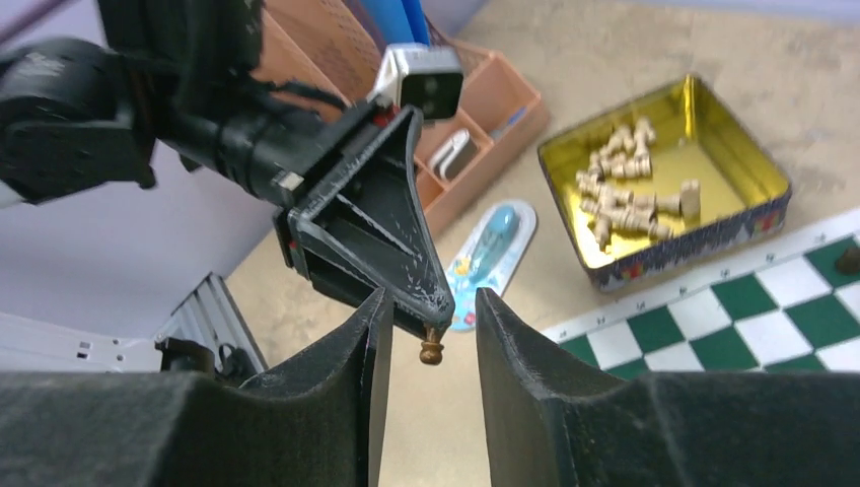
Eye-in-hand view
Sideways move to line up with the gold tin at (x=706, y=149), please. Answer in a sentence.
It's 27.2 centimetres right.

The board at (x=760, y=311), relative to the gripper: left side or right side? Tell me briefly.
Right, judging by the image.

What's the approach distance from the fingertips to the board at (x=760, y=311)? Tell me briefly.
Estimated 9.8 centimetres.

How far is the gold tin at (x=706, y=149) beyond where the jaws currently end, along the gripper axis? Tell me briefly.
Still 27.3 centimetres.

